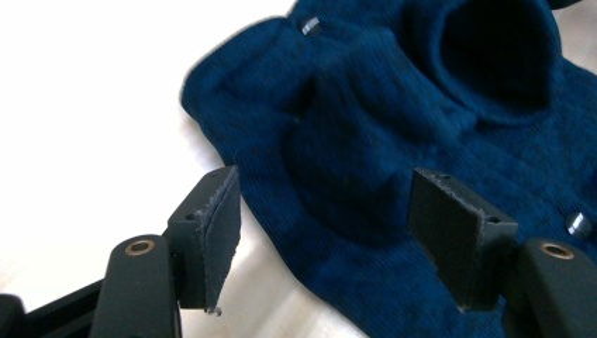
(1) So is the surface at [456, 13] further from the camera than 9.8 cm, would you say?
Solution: Yes.
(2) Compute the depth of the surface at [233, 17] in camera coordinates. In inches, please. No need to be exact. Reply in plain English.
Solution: In this image, the depth of the surface at [233, 17] is roughly 7 in.
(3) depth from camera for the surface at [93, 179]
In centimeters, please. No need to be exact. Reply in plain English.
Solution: Measured from the camera, the surface at [93, 179] is 15 cm away.
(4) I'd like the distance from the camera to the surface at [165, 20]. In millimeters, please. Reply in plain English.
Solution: The estimated depth of the surface at [165, 20] from the camera is 182 mm.
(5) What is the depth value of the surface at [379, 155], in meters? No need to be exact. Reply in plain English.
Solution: The distance between the lens and the surface at [379, 155] is 0.12 m.
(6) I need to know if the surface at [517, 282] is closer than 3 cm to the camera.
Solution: No.
